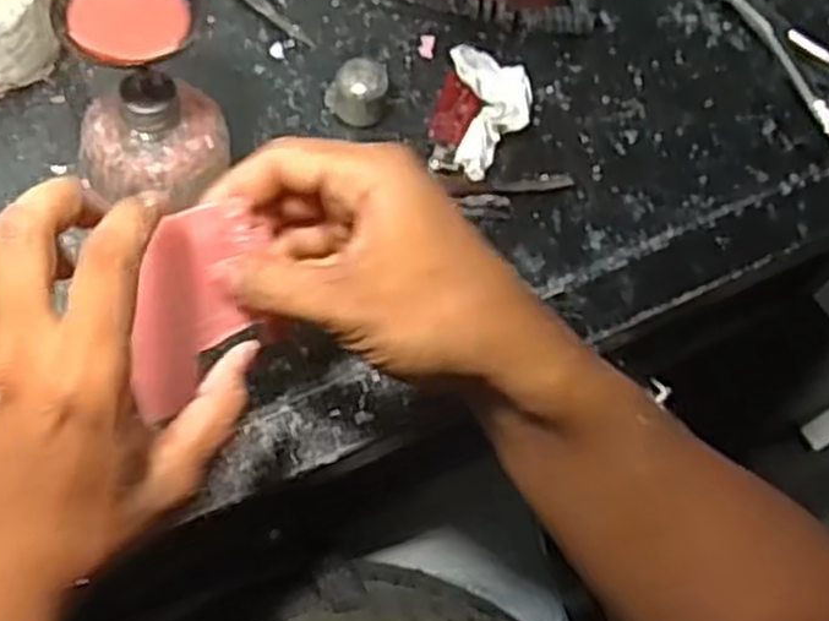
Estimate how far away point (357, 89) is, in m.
0.514
